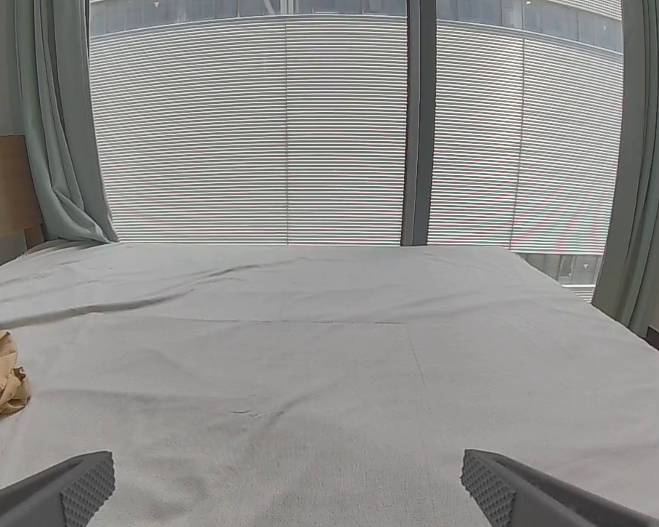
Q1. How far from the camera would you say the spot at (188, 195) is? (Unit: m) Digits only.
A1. 1.45

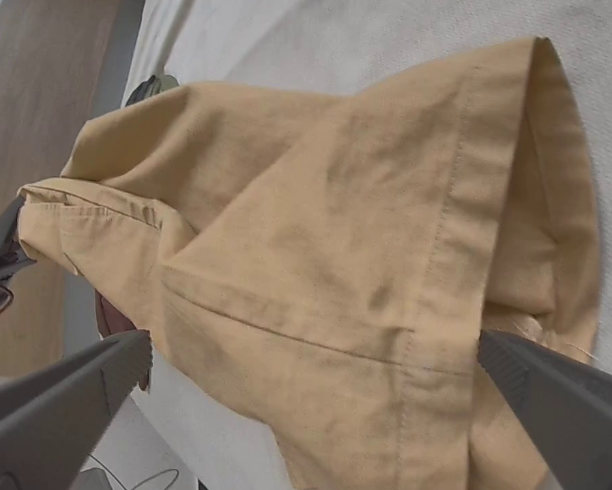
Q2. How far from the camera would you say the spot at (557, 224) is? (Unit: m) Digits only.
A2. 0.11

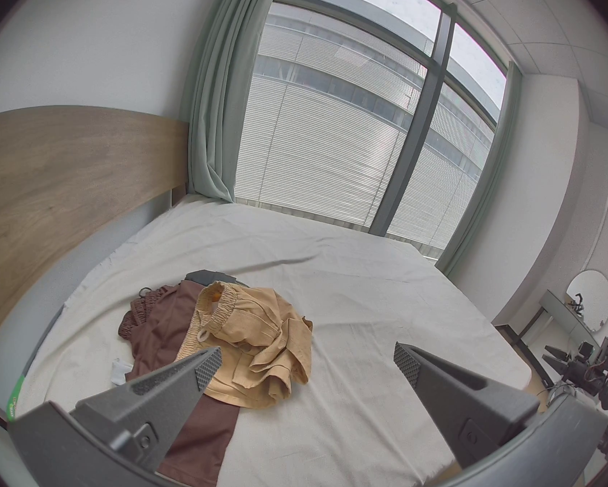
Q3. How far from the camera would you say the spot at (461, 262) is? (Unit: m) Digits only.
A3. 1.71

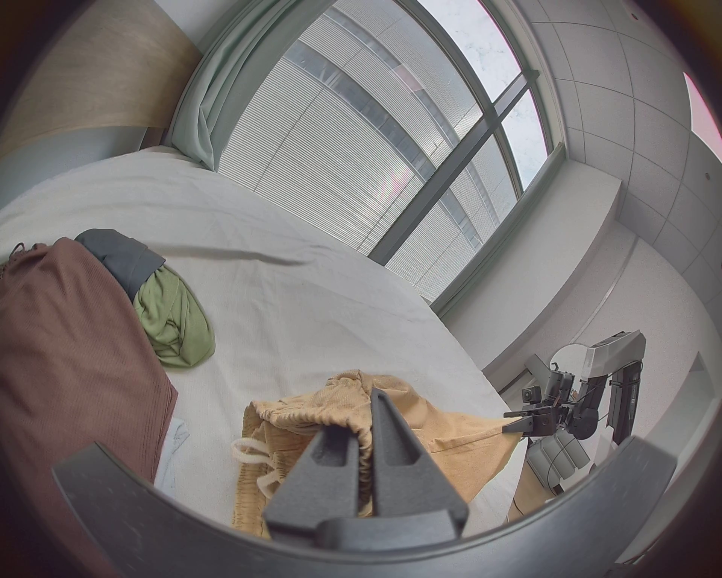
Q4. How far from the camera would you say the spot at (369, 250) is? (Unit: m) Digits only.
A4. 1.53

